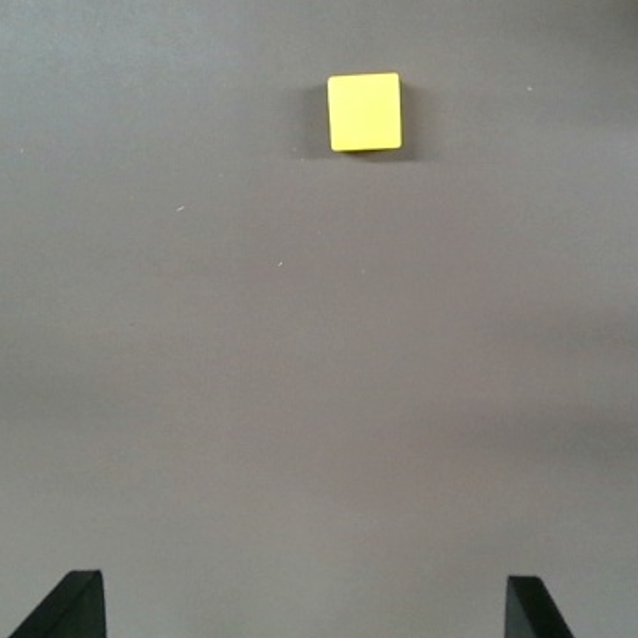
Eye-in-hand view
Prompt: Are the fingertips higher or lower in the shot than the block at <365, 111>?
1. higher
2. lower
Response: 2. lower

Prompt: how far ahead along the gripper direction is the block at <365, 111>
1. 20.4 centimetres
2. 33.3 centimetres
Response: 2. 33.3 centimetres

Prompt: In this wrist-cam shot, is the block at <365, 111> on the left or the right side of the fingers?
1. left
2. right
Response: 2. right

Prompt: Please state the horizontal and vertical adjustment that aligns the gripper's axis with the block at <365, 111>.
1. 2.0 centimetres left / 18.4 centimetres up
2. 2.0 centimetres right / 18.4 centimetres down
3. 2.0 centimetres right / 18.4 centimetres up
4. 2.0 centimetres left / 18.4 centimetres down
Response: 3. 2.0 centimetres right / 18.4 centimetres up

